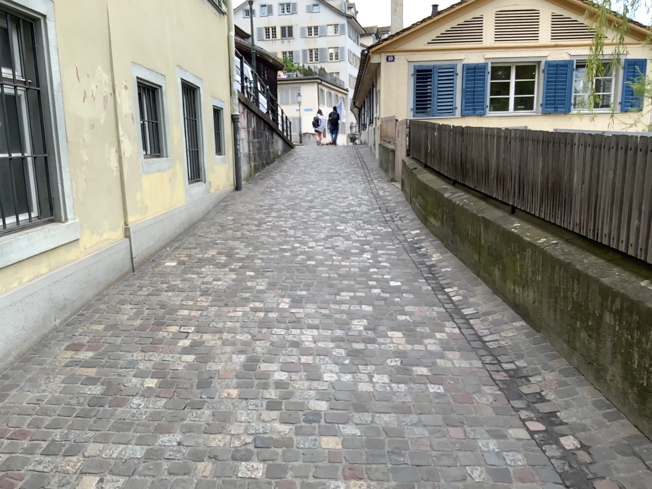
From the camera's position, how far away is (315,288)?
4.53 metres

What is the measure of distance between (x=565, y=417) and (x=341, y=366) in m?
1.19

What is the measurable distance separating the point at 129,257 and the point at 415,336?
2.68m

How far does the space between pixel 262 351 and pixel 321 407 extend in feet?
2.40

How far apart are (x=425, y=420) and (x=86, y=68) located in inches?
140

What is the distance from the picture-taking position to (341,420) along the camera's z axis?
2615 mm

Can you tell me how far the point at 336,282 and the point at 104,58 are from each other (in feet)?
8.79

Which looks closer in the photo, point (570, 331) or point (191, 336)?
point (570, 331)

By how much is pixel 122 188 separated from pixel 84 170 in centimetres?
78

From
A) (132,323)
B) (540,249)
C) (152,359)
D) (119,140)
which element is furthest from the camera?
(119,140)

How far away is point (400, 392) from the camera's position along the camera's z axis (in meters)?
2.89

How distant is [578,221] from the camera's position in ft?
10.5

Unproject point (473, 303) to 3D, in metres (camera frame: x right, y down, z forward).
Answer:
(1.16, 0.44, 4.16)

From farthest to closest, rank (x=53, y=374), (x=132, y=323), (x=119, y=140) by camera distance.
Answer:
(x=119, y=140), (x=132, y=323), (x=53, y=374)

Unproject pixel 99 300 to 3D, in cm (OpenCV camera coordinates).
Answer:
(-167, 42, 414)

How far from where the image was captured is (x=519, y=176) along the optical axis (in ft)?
13.1

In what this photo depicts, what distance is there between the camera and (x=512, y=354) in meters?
3.28

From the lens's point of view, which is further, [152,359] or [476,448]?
[152,359]

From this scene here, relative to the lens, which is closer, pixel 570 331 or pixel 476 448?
pixel 476 448

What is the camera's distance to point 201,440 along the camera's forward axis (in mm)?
2432

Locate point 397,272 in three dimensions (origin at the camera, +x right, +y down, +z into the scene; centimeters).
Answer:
(70, 25, 497)

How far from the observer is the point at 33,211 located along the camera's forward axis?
3.67m

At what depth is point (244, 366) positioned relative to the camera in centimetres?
314
